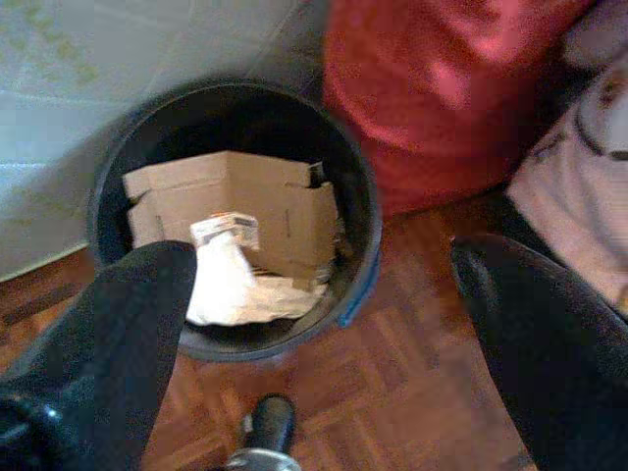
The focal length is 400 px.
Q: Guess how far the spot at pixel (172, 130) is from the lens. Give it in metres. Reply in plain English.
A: The spot at pixel (172, 130) sits about 0.452m away.
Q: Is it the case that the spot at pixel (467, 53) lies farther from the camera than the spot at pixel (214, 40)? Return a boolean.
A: false
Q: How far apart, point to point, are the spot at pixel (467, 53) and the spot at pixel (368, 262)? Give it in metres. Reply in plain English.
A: 0.202m
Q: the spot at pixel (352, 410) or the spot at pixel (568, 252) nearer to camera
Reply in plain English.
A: Going with the spot at pixel (568, 252).
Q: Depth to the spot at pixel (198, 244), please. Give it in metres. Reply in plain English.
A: That's 0.503m.
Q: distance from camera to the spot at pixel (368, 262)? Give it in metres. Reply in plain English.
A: Depth: 0.395m.
